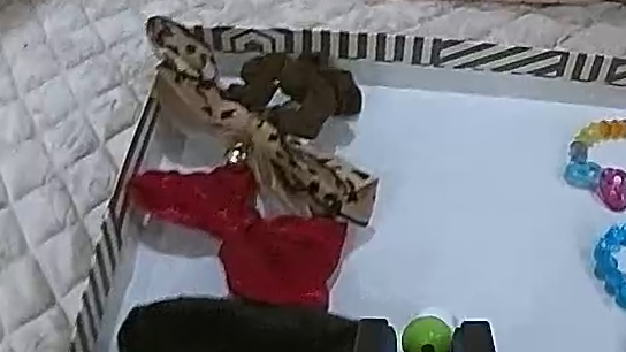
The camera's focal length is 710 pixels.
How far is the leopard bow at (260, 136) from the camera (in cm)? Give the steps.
Physical span ≈ 12.8 cm
Opposite edges: (157, 53), (366, 221)
Span in the image = √((366 - 157)² + (221 - 53)²) = 268 px
Distance = focal length × physical span / span in the image = 710 × 12.8 / 268 = 33.9 cm
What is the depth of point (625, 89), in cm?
40.1
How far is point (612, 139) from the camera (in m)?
0.40
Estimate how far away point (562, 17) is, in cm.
47.0
